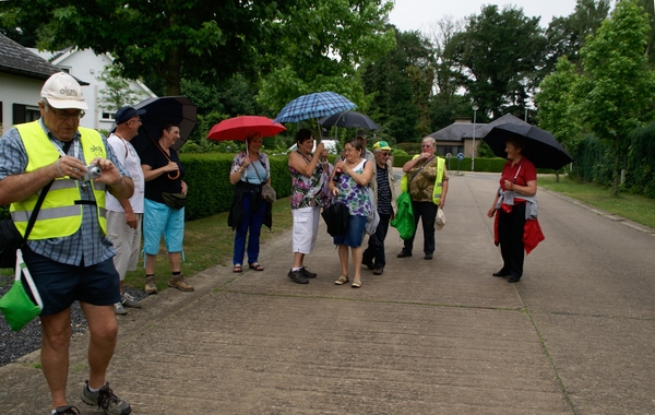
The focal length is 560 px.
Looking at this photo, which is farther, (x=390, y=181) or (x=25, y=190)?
(x=390, y=181)

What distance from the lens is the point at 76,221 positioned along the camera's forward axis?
3.03 meters

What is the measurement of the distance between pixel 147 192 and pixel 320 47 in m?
15.8

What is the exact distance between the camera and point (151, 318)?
17.4 ft

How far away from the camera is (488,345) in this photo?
4.68m

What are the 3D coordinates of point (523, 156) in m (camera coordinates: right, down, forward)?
(2.44, -0.63, 6.91)

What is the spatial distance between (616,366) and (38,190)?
4.18 m

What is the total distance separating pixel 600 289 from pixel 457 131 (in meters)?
63.4

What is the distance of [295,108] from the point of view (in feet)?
21.7

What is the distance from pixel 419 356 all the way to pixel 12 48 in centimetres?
1810

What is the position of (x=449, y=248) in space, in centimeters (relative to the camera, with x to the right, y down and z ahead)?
(210, 71, 956)

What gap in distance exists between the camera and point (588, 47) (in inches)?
856

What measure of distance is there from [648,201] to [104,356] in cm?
2064

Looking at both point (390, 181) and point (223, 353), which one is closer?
point (223, 353)

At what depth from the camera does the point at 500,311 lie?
18.7 ft

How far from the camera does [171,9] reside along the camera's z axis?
861 centimetres

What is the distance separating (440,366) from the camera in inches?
166

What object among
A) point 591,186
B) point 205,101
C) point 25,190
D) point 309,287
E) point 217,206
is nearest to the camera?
point 25,190

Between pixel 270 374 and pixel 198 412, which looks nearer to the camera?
pixel 198 412

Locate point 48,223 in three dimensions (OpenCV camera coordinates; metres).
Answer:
(-1.49, 0.08, 2.96)

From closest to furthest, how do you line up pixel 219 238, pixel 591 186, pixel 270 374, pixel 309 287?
1. pixel 270 374
2. pixel 309 287
3. pixel 219 238
4. pixel 591 186

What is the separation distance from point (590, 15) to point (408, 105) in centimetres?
2223

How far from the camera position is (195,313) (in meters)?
5.42
